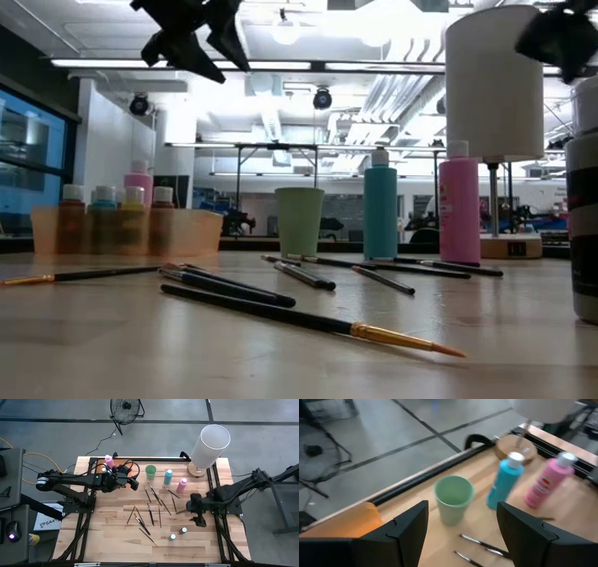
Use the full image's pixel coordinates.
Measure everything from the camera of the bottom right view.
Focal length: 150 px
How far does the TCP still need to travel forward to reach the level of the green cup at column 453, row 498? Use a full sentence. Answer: The approach-axis offset between the TCP and the green cup at column 453, row 498 is 24.0 cm.
